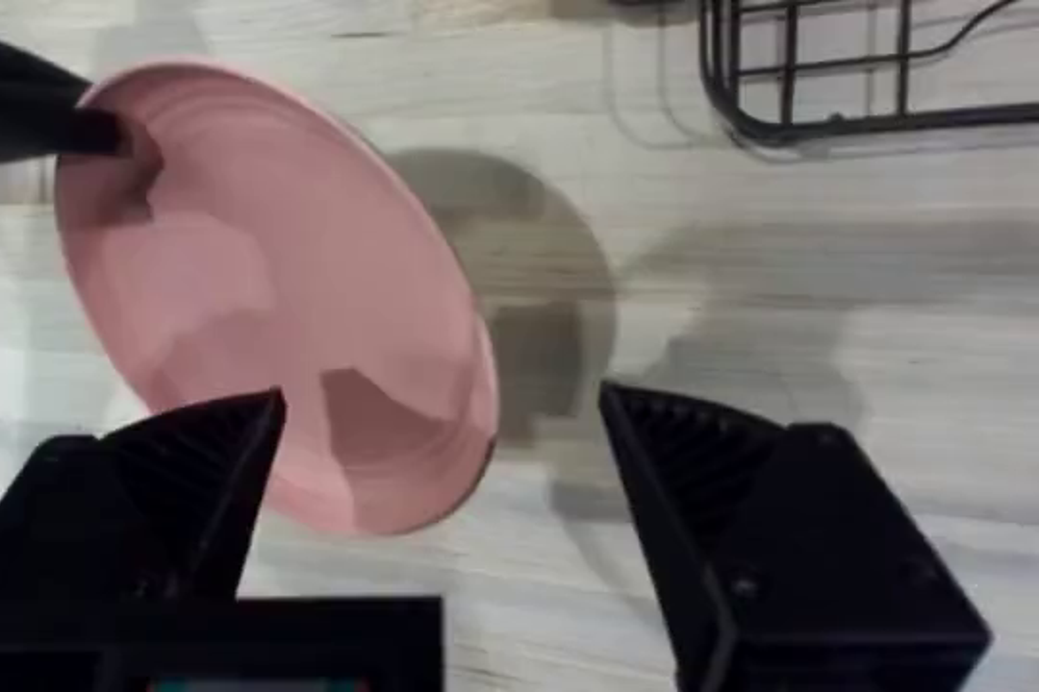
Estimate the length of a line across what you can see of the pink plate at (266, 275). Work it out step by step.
Real size ≈ 15.4 cm
Edge pixels: (114, 160), (485, 460)
Size in pixels = sqrt((485 - 114)^2 + (460 - 160)^2) = 477 px
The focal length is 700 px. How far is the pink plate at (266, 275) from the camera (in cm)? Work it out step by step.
Depth = focal length * real size / size in pixels = 700 * 15.4 / 477 = 22.6 cm
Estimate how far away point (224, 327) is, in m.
0.255
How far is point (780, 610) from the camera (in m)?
0.107
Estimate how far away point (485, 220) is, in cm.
36.2
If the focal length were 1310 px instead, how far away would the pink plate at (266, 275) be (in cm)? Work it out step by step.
Depth = focal length * real size / size in pixels = 1310 * 15.4 / 477 = 42.3 cm
